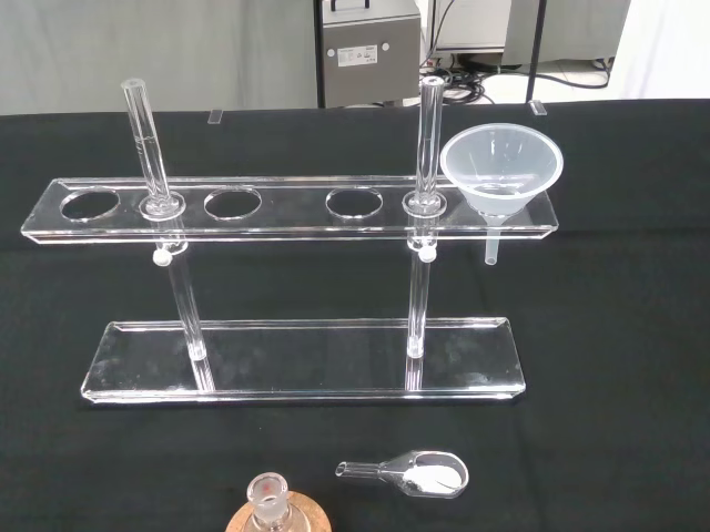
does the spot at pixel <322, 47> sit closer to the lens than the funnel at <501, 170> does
No.
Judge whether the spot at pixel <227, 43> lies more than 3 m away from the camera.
No.
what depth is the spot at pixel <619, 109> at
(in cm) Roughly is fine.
Roughly 106 cm.
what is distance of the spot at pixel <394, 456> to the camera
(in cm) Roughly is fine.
Roughly 58 cm.
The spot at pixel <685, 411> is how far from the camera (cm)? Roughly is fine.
Roughly 61 cm.
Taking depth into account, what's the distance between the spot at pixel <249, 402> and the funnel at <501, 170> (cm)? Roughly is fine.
Roughly 30 cm.
